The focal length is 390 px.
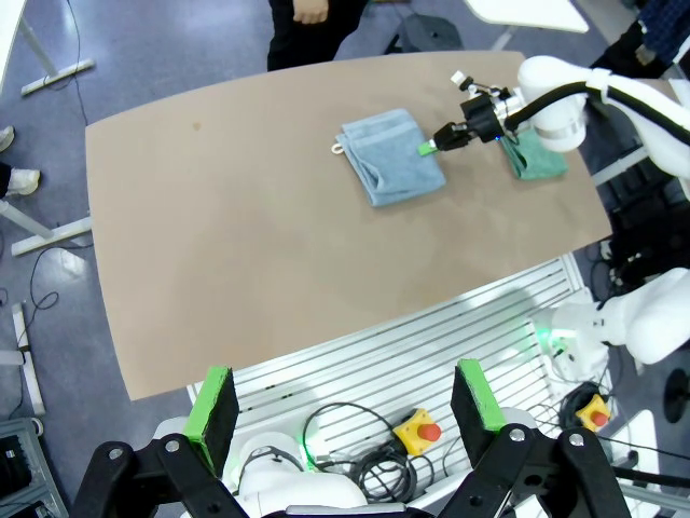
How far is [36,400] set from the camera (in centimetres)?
124.6

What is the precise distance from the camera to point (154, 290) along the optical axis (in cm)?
66.5

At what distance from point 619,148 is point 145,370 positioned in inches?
116.92

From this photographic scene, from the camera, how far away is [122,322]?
641 mm

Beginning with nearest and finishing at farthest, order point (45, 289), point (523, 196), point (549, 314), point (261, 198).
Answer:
point (261, 198) < point (523, 196) < point (549, 314) < point (45, 289)

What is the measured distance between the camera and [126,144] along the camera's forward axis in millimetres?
717

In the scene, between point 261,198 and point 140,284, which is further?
point 261,198

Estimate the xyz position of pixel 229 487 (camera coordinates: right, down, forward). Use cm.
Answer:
(-23.6, 45.7, 69.6)

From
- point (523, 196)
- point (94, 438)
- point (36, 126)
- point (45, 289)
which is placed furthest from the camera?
point (36, 126)

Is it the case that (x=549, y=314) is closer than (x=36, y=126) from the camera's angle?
Yes

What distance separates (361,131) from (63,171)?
1.606m

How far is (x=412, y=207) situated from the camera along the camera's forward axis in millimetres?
790

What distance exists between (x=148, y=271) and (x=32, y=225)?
3.652 feet

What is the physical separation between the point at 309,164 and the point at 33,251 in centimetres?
152.4

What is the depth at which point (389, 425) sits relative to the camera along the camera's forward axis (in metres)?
0.809

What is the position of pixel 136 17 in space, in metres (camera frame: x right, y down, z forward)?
(-1.258, -1.507, 1.795)

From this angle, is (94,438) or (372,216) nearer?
(372,216)

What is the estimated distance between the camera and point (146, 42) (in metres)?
1.763

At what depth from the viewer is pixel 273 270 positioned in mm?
713

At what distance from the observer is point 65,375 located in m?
1.333

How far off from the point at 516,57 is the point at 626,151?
178.9 centimetres

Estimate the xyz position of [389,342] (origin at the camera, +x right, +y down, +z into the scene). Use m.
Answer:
(0.103, 0.171, 0.857)

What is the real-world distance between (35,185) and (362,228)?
1.715 m
